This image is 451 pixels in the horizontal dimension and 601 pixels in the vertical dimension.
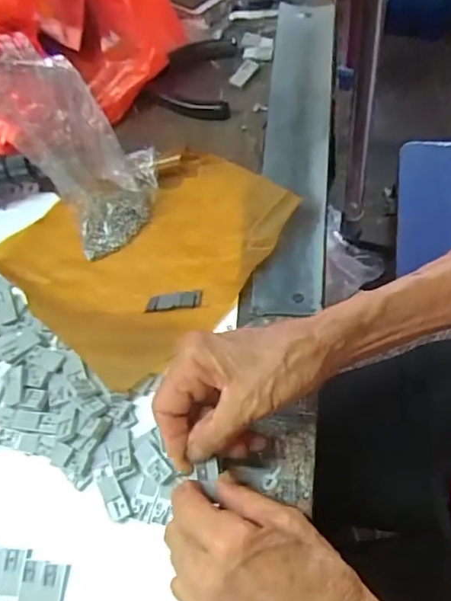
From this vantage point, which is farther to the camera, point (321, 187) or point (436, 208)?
point (436, 208)

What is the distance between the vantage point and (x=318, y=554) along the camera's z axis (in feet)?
0.739

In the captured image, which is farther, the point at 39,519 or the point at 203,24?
the point at 203,24

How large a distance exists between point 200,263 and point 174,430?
15.5 cm

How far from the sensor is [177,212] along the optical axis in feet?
1.441

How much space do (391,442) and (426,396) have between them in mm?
52

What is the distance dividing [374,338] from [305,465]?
0.301 ft

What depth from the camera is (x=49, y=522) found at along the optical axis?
322 millimetres

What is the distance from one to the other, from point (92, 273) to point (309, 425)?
21.1 centimetres

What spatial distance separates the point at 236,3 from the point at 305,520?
1.755 ft

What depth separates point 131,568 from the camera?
29.7 cm

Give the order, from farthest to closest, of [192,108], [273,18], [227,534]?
[273,18], [192,108], [227,534]

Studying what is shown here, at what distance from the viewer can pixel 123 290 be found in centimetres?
41.1

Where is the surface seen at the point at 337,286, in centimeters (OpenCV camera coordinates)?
(23.9, -2.4, 108.3)

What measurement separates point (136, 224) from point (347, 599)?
32.4cm

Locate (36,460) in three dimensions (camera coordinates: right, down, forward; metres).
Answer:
(-0.122, 0.107, 0.341)

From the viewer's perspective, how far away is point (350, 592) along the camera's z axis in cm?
21.4

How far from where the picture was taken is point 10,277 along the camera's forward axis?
1.390 ft

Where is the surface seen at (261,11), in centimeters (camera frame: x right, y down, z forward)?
(4.2, -28.1, 57.4)

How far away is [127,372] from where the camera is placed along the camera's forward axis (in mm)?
351

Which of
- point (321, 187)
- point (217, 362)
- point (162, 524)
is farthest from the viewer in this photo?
point (321, 187)

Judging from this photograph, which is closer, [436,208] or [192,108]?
[192,108]

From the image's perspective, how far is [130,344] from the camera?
36.6cm
